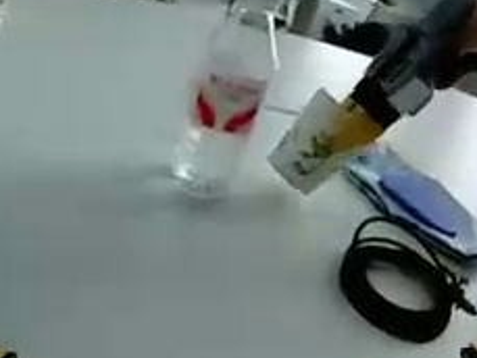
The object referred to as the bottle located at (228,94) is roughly 155mm long.
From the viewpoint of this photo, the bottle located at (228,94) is 318mm away.
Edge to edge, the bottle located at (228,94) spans 50mm.
